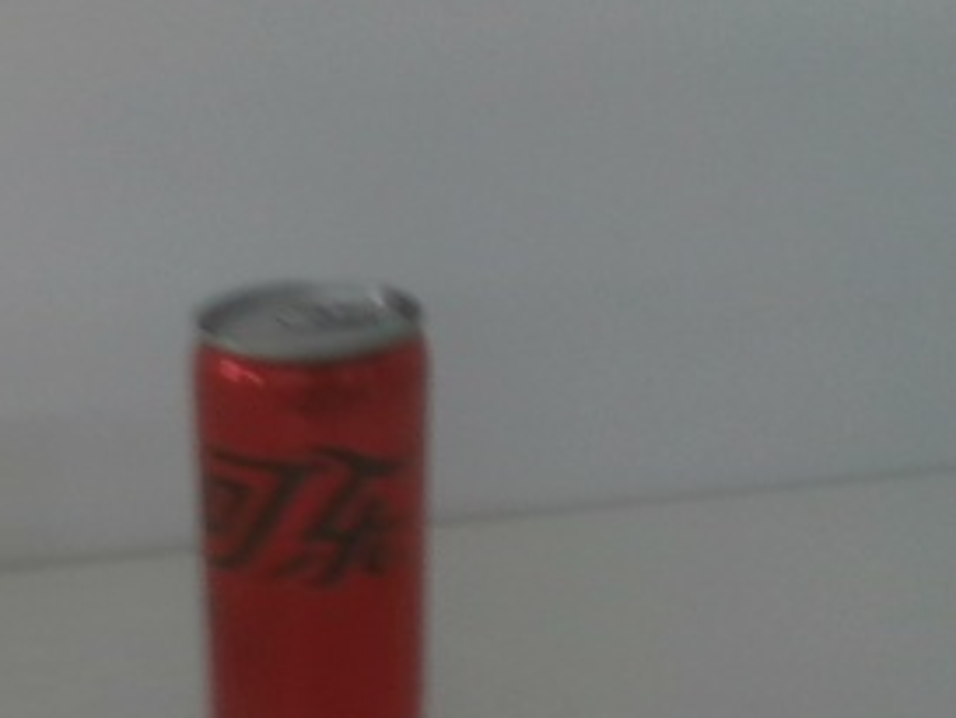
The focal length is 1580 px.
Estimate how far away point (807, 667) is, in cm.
51.2
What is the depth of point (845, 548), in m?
0.587
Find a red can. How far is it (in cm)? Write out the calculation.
Position in the image: (313, 348)
Edges: (208, 579), (421, 579)
Span in pixels = 421 - 208 = 213 px
Physical span: about 5.1 cm
Depth = focal length * physical span / span in pixels = 1580 * 5.1 / 213 = 37.8 cm
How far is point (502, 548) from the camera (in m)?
0.597
